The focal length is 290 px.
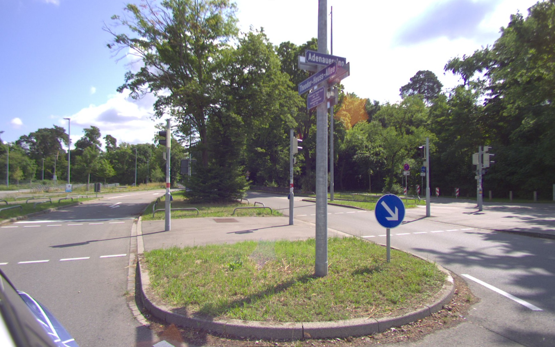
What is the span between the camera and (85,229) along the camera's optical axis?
34.3ft

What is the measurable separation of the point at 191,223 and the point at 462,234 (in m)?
9.38

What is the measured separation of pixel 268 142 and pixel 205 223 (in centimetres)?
3459

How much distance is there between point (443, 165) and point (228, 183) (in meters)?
27.5

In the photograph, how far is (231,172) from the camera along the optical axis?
19.3 meters

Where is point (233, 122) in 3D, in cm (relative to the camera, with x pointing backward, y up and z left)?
(-1738, 291, 238)

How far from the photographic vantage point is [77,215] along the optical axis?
1474 centimetres

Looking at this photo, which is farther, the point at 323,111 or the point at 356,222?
the point at 356,222

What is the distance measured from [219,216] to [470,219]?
35.6 feet

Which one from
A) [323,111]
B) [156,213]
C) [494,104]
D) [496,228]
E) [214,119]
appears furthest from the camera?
[494,104]

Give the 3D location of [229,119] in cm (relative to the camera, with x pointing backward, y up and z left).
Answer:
(-1997, 356, 303)

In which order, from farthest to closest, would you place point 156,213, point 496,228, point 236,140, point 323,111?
point 236,140, point 156,213, point 496,228, point 323,111

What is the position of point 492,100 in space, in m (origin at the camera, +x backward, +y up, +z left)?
(-36.02, 8.69, -27.36)

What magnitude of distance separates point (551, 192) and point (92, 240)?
3321cm

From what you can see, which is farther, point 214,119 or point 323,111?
point 214,119

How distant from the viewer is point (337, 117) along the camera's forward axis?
39.0 m

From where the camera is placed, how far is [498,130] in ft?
118

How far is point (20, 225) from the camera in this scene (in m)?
11.3

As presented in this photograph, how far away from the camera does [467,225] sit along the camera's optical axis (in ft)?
34.9

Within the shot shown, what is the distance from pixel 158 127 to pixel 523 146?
1333 inches

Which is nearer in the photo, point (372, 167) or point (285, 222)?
point (285, 222)

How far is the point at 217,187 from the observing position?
18.4 metres

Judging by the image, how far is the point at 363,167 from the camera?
4943 centimetres
